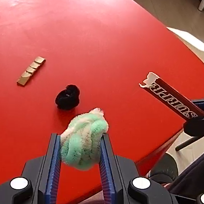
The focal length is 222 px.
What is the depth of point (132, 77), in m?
0.33
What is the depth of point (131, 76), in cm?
33.3
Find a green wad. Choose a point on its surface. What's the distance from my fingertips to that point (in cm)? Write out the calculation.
Where the fingertips would meet: at (79, 144), depth ≈ 13.1 cm
Green wad: at (83, 145), depth ≈ 11.0 cm
Ahead = object depth - fingertip depth = 11.0 - 13.1 = -2.1 cm
Right of the fingertips ≈ 0.2 cm
Down from the fingertips ≈ -0.5 cm
Total distance = √(ahead² + right² + down²) = √((-2.1)² + 0.2² + (-0.5)²) = 2.2 cm
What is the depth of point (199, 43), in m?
1.32
